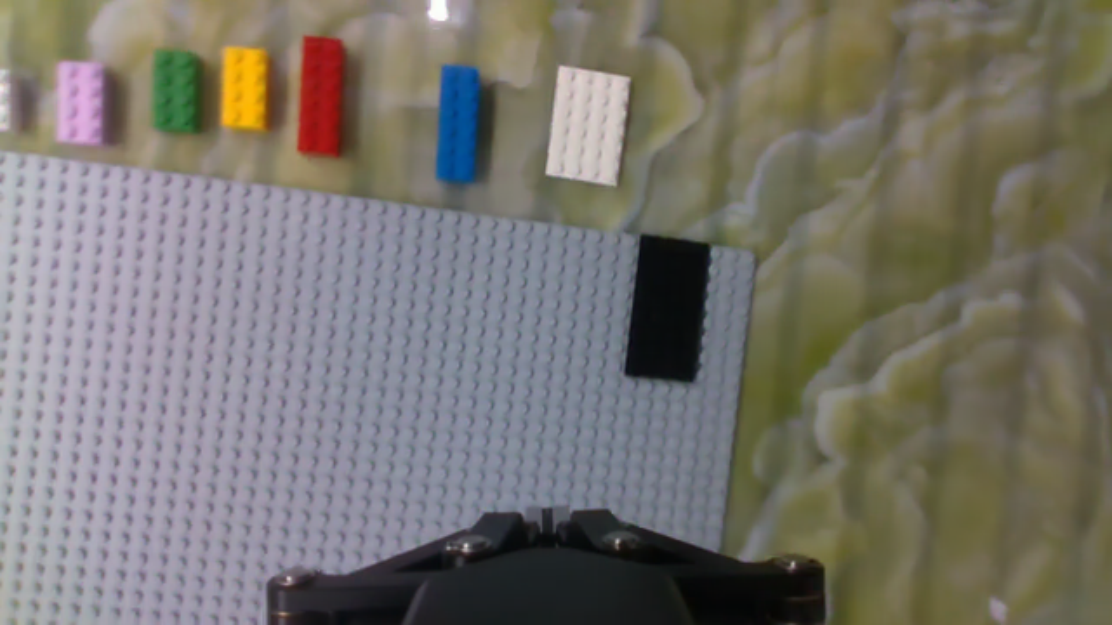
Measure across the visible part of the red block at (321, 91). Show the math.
True span ≈ 4.7 cm
Opposite edges: (319, 153), (324, 38)
Span in pixels = √((324 − 319)² + (153 − 38)²) = 115 px
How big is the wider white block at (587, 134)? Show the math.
True span ≈ 4.8 cm
Opposite edges: (581, 180), (596, 71)
Span in pixels = √((596 − 581)² + (180 − 71)²) = 110 px
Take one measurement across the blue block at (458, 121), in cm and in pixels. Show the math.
True span ≈ 4.8 cm
Opposite edges: (455, 181), (462, 67)
Span in pixels = √((462 − 455)² + (181 − 67)²) = 114 px
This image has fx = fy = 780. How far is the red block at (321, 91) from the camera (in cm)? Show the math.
Depth = focal length × true span ÷ span in pixels = 780 × 4.7 ÷ 115 = 31.9 cm
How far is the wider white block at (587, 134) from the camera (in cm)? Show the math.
Depth = focal length × true span ÷ span in pixels = 780 × 4.8 ÷ 110 = 34.0 cm
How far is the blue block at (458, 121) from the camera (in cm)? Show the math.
Depth = focal length × true span ÷ span in pixels = 780 × 4.8 ÷ 114 = 32.8 cm
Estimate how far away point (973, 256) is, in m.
0.377
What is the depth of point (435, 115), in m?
0.341
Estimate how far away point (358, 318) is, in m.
0.338
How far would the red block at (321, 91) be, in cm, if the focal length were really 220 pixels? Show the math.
Depth = focal length × true span ÷ span in pixels = 220 × 4.7 ÷ 115 = 9.0 cm
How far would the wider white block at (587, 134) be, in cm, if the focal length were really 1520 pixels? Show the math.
Depth = focal length × true span ÷ span in pixels = 1520 × 4.8 ÷ 110 = 66.3 cm
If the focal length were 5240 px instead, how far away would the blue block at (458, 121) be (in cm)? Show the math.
Depth = focal length × true span ÷ span in pixels = 5240 × 4.8 ÷ 114 = 220.6 cm
